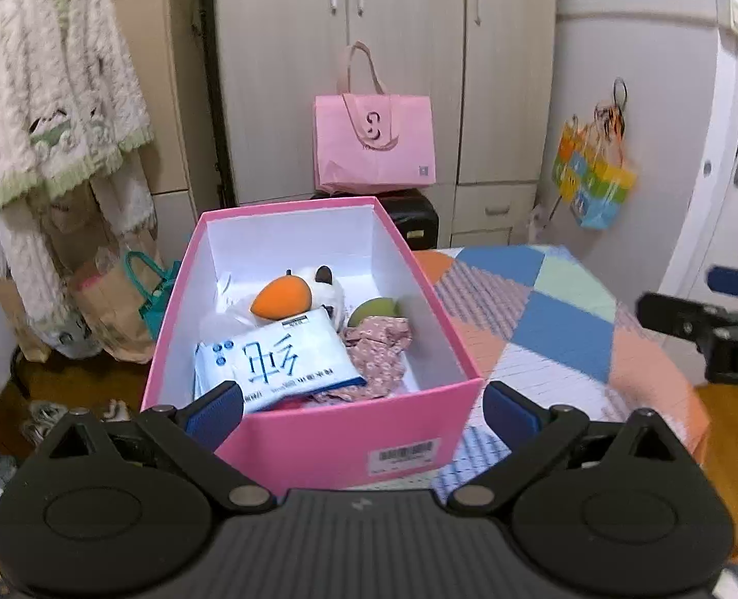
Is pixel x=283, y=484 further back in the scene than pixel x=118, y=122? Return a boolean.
false
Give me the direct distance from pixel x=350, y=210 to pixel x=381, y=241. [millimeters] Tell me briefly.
Looks like 53 mm.
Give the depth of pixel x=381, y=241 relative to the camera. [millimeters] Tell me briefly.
Roughly 419 mm.
